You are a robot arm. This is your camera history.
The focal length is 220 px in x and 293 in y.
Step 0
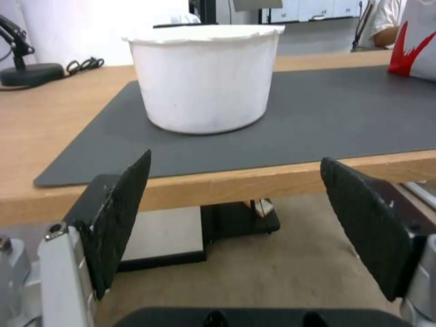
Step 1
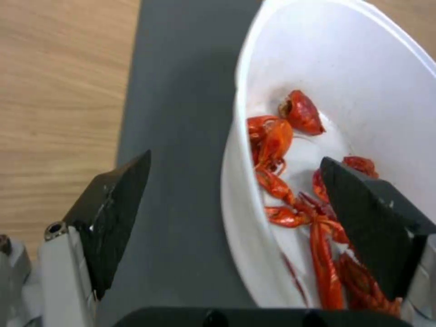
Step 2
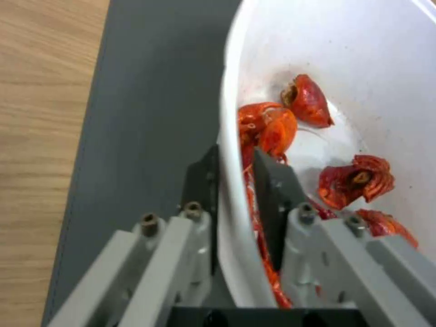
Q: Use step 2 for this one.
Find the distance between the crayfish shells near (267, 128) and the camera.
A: Approximately 17.2 centimetres
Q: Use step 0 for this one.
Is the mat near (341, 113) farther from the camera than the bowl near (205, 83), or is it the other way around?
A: The mat
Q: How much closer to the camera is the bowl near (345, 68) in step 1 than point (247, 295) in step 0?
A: 79.1 centimetres
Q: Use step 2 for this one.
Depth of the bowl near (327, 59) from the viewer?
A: Approximately 19.7 centimetres
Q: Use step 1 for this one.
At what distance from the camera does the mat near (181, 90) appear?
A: Approximately 23.2 centimetres
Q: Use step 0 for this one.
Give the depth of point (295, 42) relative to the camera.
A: Approximately 295.1 centimetres
